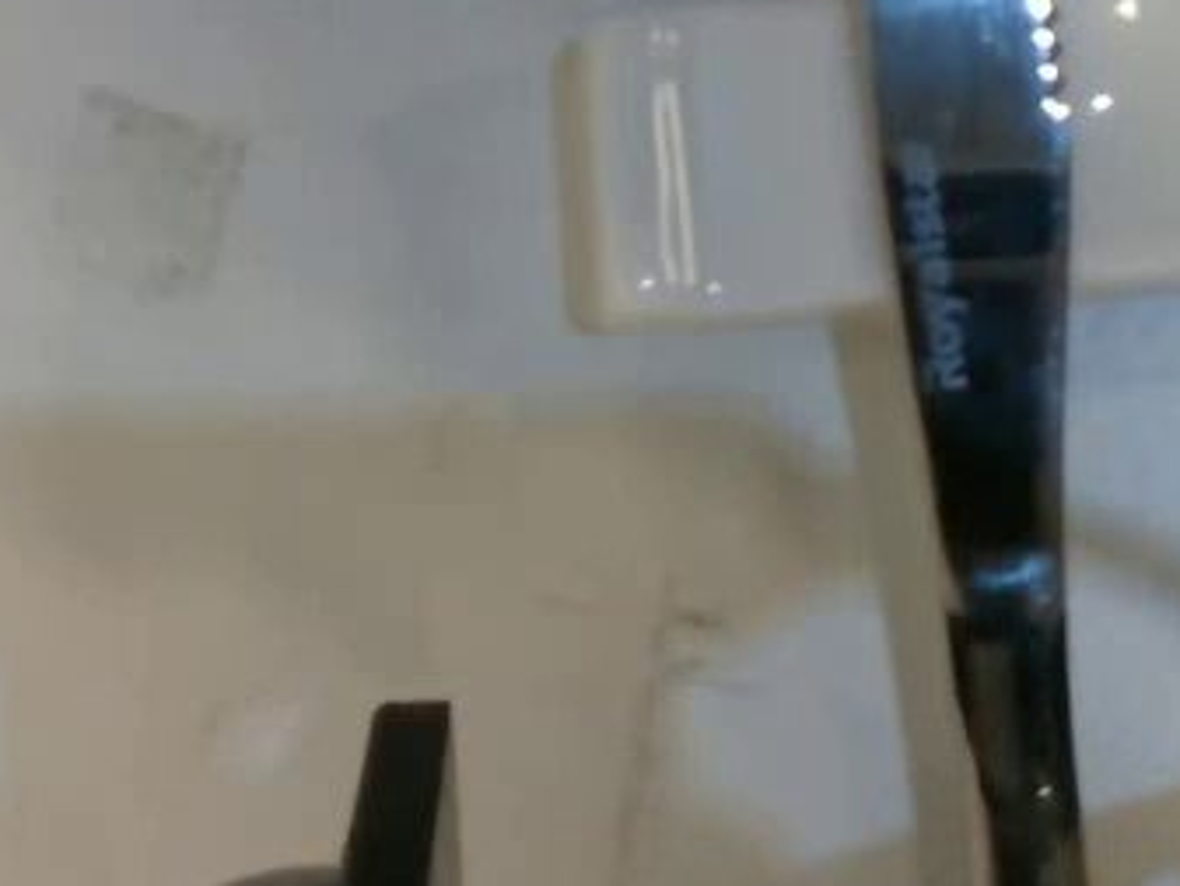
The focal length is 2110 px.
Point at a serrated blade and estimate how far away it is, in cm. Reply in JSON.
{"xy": [971, 113], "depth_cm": 20.3}
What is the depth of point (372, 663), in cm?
22.7
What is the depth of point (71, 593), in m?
0.231
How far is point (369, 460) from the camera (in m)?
0.228
